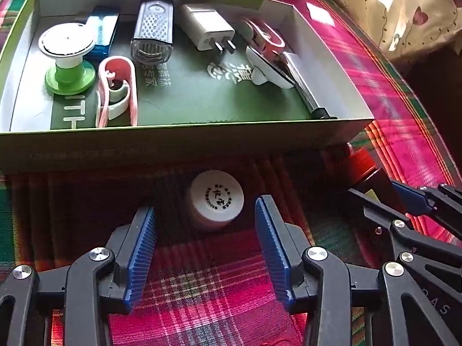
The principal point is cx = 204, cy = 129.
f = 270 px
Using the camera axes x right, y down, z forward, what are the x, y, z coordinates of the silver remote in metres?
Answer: [-0.036, -0.069, 0.167]
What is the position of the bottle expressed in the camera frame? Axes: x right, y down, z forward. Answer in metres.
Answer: [0.104, 0.019, 0.154]
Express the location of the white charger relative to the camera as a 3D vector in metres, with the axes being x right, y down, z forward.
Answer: [0.003, -0.084, 0.196]
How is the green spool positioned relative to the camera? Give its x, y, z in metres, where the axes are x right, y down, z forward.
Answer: [-0.070, -0.040, 0.122]
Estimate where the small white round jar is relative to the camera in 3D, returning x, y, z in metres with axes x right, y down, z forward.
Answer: [0.006, 0.030, 0.121]
